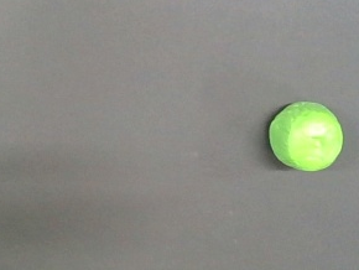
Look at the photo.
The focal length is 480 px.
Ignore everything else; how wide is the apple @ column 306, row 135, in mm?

79 mm.

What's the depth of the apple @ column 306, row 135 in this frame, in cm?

50.1 cm.

